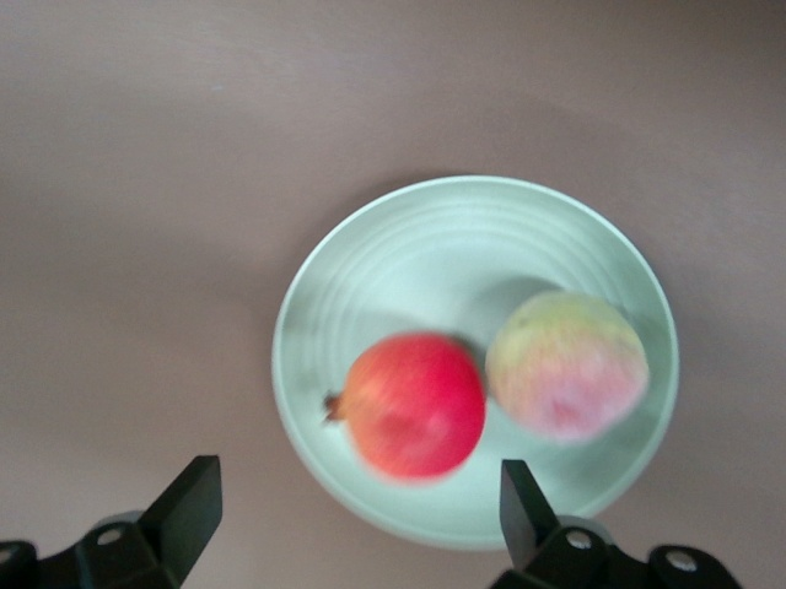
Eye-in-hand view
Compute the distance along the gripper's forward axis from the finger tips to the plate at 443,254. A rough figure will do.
11 centimetres.

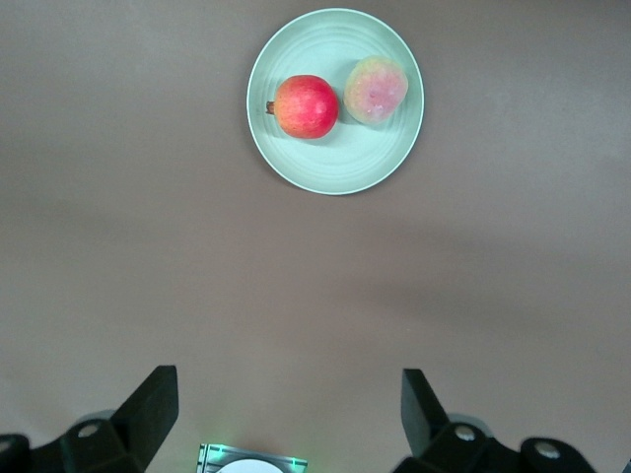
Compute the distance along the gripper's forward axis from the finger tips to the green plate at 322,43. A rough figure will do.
35 centimetres.

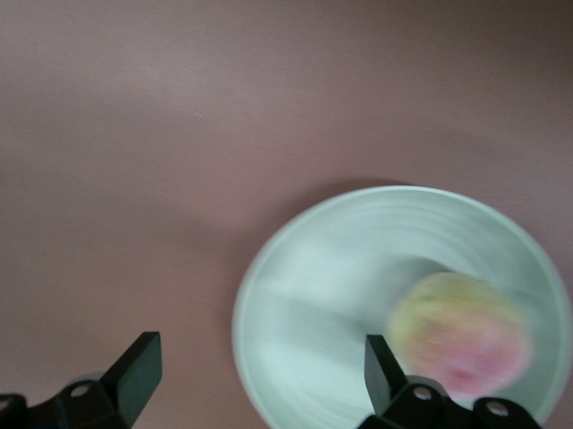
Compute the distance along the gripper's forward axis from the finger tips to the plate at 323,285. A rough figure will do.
10 centimetres.

